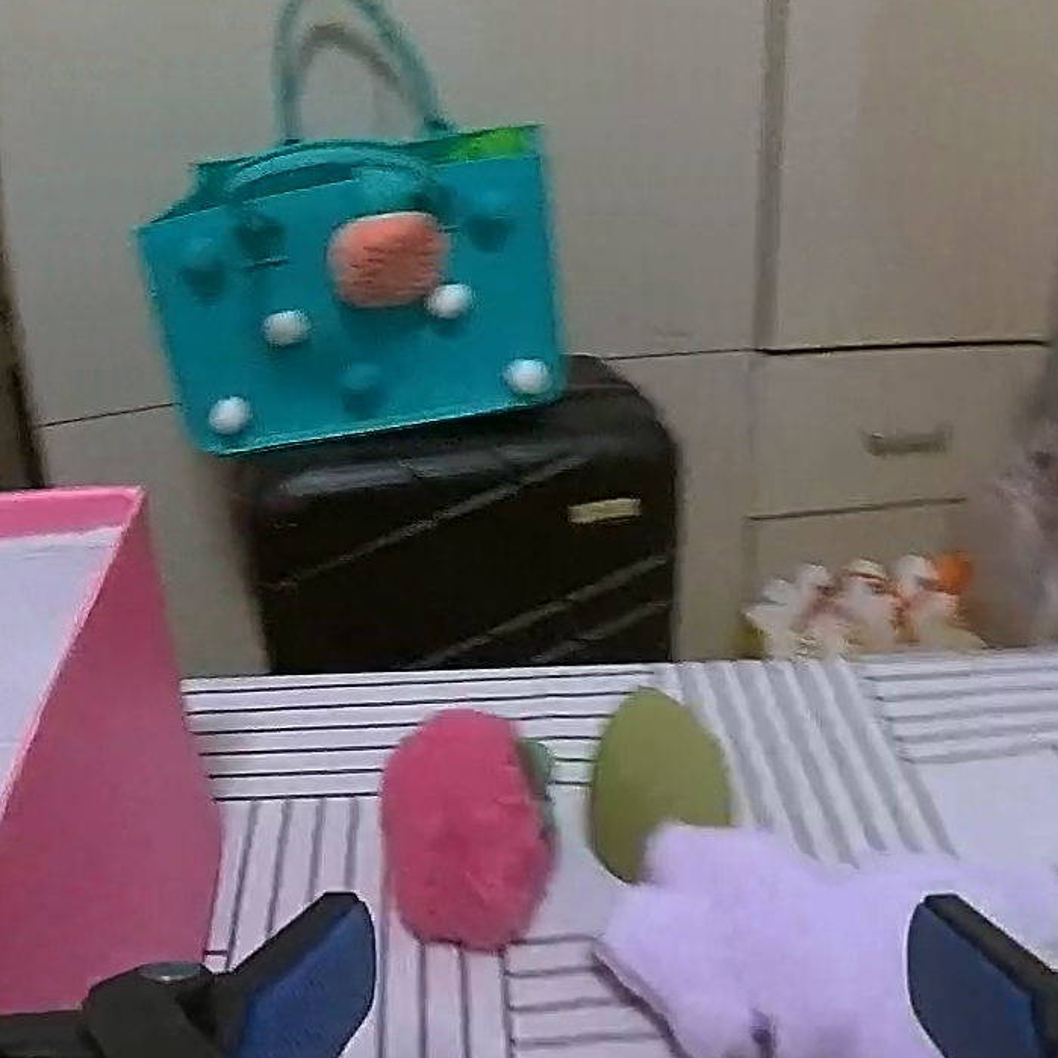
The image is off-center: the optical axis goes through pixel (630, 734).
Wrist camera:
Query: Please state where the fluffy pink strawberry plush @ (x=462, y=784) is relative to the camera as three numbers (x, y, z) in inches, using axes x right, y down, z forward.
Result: (-1.5, 1.2, 10.1)
